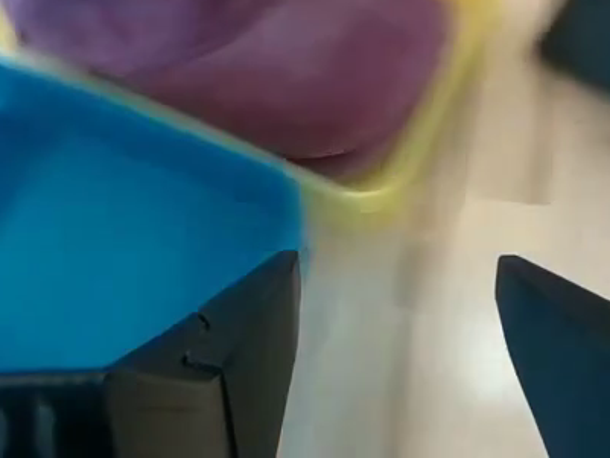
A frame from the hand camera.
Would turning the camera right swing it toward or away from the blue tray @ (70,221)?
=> away from
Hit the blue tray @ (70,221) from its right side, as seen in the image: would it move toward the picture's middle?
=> no
